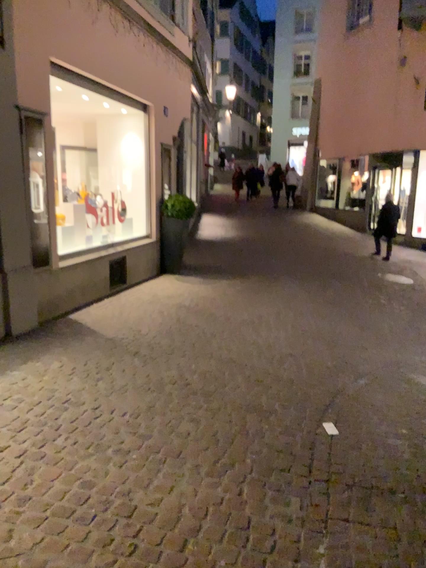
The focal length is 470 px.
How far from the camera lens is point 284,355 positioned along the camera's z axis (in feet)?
15.4

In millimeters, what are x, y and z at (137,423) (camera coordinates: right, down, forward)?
(-458, 898, 2916)

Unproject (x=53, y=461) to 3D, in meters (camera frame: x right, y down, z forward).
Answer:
(-0.81, 0.94, 2.42)

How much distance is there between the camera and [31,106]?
14.6 feet

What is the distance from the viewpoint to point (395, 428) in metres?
3.18

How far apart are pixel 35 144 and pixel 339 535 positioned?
4.07m

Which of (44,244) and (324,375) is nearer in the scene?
(324,375)

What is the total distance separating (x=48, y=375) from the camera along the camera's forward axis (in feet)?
11.6

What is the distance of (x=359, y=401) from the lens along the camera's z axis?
144 inches

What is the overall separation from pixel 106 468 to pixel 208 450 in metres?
0.58

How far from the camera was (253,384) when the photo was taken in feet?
12.6

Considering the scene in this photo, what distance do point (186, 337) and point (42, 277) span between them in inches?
60.7

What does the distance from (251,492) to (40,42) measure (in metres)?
4.45

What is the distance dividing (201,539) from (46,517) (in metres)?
0.66

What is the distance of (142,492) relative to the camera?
7.31 ft

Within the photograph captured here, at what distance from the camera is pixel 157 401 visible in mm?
3281

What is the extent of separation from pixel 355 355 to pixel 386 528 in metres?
2.97

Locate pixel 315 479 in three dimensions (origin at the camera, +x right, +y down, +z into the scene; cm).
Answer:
(54, 105, 247)

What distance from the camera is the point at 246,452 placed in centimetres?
269
